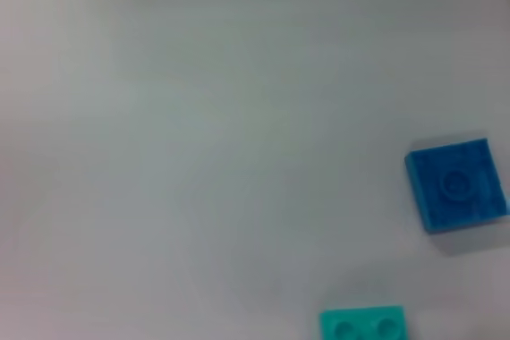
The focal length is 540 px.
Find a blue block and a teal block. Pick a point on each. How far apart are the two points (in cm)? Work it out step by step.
Blue block: at (456, 185), depth ≈ 22.3 cm
Teal block: at (364, 327), depth ≈ 20.6 cm
Offset across the image ≈ 6.6 cm
Depth offset = 22.3 − 20.6 = 1.7 cm
Total distance = √(offset across the image² + depth offset²) = √(6.6² + 1.7²) = 6.8 cm
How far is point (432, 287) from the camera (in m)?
0.22
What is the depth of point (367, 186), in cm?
23.3
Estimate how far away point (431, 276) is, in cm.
21.9
